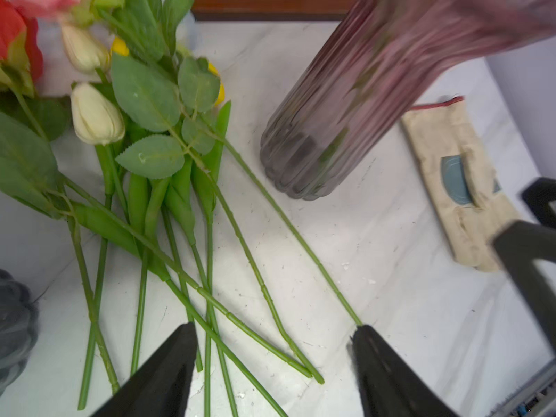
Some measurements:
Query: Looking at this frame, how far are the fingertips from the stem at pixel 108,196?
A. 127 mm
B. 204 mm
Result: B.
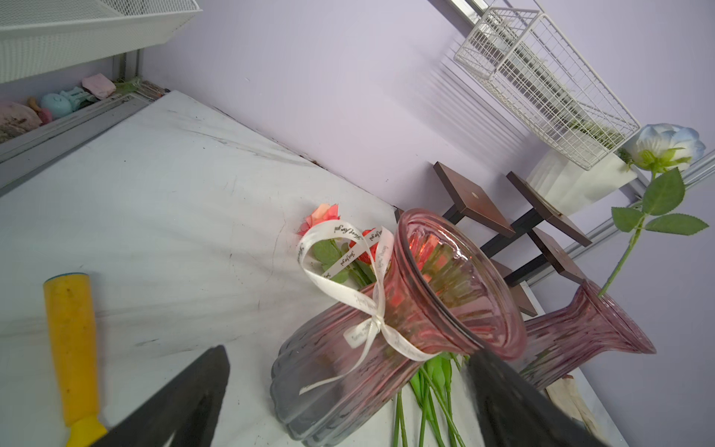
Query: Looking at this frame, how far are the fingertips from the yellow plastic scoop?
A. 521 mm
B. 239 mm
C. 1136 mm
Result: B.
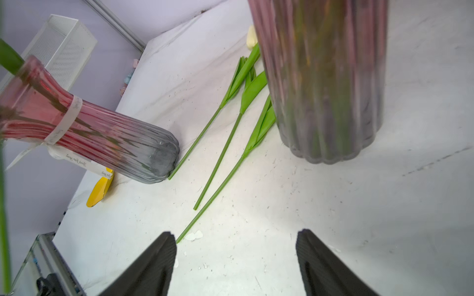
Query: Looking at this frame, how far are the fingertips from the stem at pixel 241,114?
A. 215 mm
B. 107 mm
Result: A.
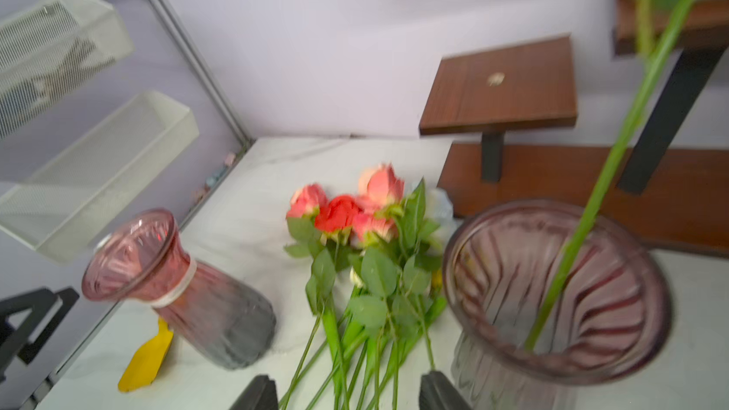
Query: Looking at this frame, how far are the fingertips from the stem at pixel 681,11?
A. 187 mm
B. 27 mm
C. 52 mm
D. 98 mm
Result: A.
